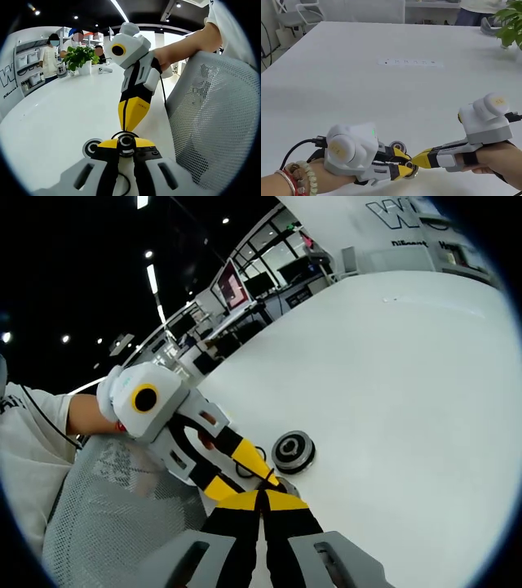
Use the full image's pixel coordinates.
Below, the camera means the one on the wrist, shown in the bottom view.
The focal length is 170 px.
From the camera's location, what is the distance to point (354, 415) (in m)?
0.164

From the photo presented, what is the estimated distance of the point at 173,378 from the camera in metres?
0.150

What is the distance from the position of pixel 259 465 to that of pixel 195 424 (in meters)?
0.076

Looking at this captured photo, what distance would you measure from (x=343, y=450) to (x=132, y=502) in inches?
10.48

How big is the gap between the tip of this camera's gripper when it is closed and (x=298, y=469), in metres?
0.038

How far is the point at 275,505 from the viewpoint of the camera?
0.080 metres

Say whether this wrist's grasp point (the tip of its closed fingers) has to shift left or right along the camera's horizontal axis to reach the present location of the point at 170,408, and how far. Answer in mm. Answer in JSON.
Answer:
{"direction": "left", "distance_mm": 98}

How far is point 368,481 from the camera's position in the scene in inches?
4.39

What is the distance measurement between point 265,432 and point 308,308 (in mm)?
562

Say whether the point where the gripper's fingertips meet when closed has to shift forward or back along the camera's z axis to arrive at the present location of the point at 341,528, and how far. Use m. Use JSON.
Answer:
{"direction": "back", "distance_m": 0.028}

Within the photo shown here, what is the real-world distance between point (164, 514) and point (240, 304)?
0.841 metres

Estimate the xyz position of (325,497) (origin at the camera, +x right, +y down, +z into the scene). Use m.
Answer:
(0.053, 0.077, 0.124)

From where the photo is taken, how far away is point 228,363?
57.9 cm

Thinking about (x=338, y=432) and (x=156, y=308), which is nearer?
(x=338, y=432)

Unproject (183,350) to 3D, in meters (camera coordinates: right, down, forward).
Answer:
(-1.887, -1.359, 3.696)

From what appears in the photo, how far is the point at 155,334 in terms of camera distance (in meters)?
4.531

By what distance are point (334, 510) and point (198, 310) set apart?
5879 millimetres

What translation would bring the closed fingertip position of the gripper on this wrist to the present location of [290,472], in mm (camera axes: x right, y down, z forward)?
(22, 0, 28)

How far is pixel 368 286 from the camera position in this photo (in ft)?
1.469

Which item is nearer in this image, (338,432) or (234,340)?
(338,432)

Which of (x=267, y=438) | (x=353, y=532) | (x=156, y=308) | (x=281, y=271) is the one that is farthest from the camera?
(x=156, y=308)

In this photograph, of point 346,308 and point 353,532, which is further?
point 346,308

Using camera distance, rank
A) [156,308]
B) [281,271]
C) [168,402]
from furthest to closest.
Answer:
[156,308]
[281,271]
[168,402]

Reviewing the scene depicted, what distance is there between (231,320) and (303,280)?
184.8 centimetres

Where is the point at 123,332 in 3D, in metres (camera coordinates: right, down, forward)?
(-3.671, -1.971, 3.144)

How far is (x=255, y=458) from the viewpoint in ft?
0.462

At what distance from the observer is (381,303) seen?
30.3 cm
